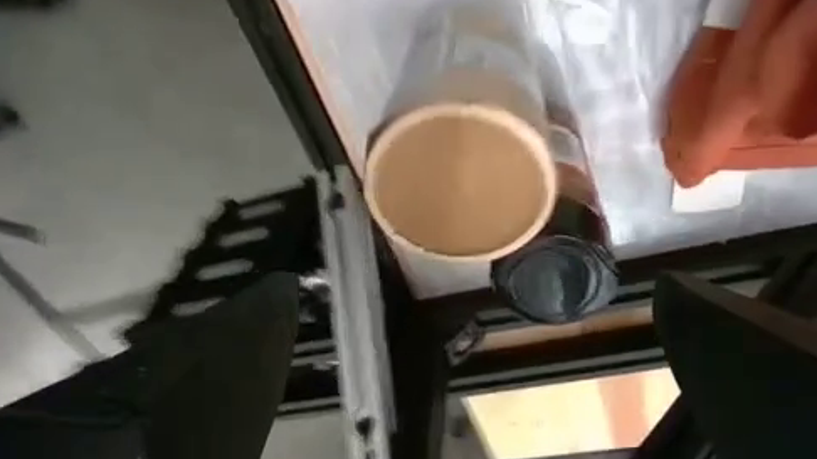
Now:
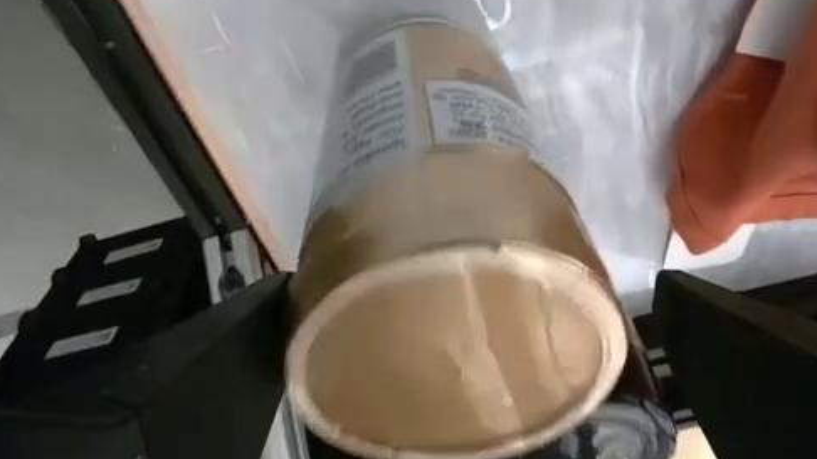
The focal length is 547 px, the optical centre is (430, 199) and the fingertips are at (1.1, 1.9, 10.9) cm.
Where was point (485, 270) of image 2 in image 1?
[463, 115]
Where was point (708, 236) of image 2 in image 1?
[692, 172]
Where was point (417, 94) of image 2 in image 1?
[448, 41]
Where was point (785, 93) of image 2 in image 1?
[734, 51]
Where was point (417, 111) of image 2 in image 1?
[446, 48]
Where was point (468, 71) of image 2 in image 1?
[493, 35]
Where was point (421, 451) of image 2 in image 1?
[440, 253]
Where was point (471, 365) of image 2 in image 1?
[465, 183]
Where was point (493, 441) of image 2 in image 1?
[484, 248]
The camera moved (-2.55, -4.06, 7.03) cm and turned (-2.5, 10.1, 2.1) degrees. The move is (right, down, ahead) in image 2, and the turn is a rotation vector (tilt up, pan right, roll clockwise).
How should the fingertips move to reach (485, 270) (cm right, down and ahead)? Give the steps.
Same point in image 1: (463, 115)
Lens distortion: small
Without the rotation = (463, 115) rotated by (2.5, -10.1, -2.1) degrees = (363, 90)
Parallax in y = 90 - 270 = -180 px
Pixels from centre = 90 - 199 = -109 px
Depth = (focal length * move down - pixels from centre * move ahead) / parallax = (547 * (-4.06) - (-109) * 7.03) / (-180) = (-2220.82 - (-766.27)) / (-180) = -1454.55 / (-180) = 8.1 cm
Right of the camera = (x - centre x) * depth / focal length = (485 - 430) * 8.1 / 547 = 0.8 cm
Down from the camera = (y - centre y) * depth / focal length = (270 - 199) * 8.1 / 547 = 1.1 cm
Offset = (right, down, depth) - fingertips = (0.8, 1.1, 8.1) - (1.1, 1.9, 10.9) = (-0.3, -0.8, -2.8) cm
Between the fingers? maybe
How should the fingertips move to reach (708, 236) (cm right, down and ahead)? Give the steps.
Same point in image 1: (692, 172)
Lens distortion: small
Without the rotation = (692, 172) rotated by (2.5, -10.1, -2.1) degrees = (581, 143)
Parallax in x = 581 - 708 = -127 px
Pixels from centre = 581 - 430 = 151 px
Depth = (focal length * move right - pixels from centre * move ahead) / parallax = (547 * (-2.55) - 151 * 7.03) / (-127) = (-1394.85 - 1061.53) / (-127) = -2456.38 / (-127) = 19.3 cm
Right of the camera = (x - centre x) * depth / focal length = (708 - 430) * 19.3 / 547 = 9.8 cm
Down from the camera = (y - centre y) * depth / focal length = (236 - 199) * 19.3 / 547 = 1.3 cm
Offset = (right, down, depth) - fingertips = (9.8, 1.3, 19.3) - (1.1, 1.9, 10.9) = (8.7, -0.6, 8.4) cm
Between the fingers? no
